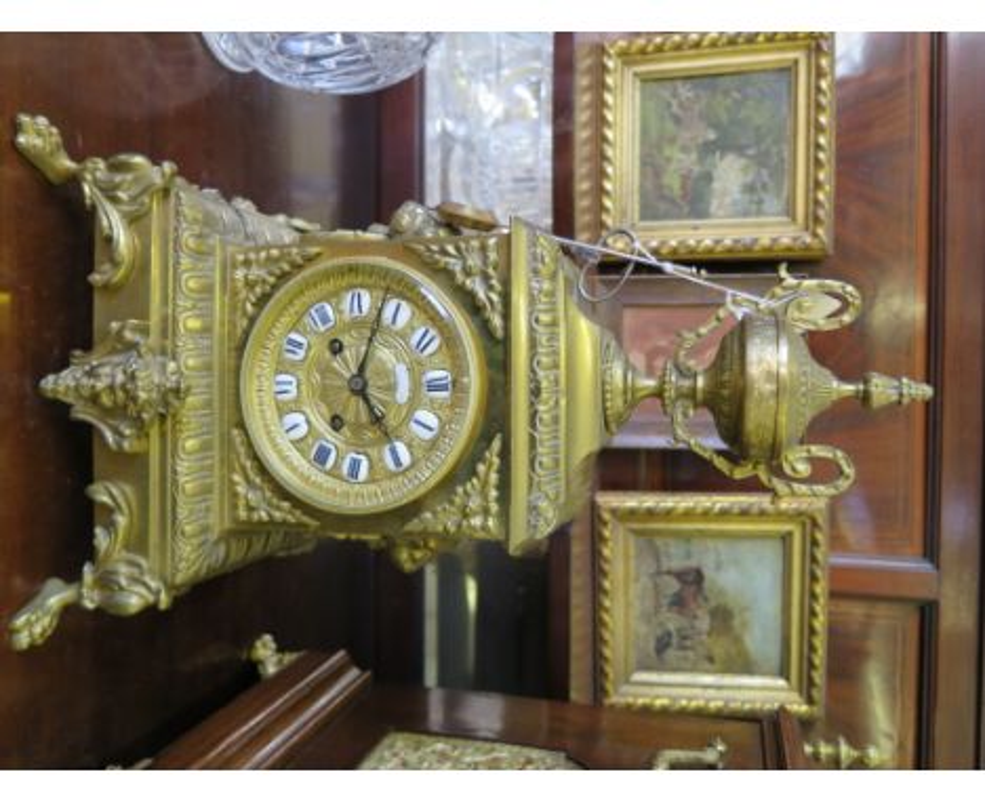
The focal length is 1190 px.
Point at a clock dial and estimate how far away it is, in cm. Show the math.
Position in the image: (360, 386)
Edges: (344, 512), (377, 257)
Size in pixels = √((377 − 344)² + (512 − 257)²) = 257 px
Real size ≈ 11.9 cm
Depth = focal length × real size ÷ size in pixels = 1190 × 11.9 ÷ 257 = 55.1 cm
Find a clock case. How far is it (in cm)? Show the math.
Position in the image: (196, 411)
Edges: (41, 386), (626, 403)
Size in pixels = √((626 − 41)² + (403 − 386)²) = 585 px
Real size ≈ 26.6 cm
Depth = focal length × real size ÷ size in pixels = 1190 × 26.6 ÷ 585 = 54.1 cm
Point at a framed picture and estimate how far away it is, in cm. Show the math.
Position in the image: (718, 144)
Edges: (598, 123), (832, 165)
Size in pixels = √((832 − 598)² + (165 − 123)²) = 238 px
Real size ≈ 14.5 cm
Depth = focal length × real size ÷ size in pixels = 1190 × 14.5 ÷ 238 = 72.5 cm
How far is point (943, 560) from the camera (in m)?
0.746
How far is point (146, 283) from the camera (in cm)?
54.1
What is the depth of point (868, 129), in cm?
74.2
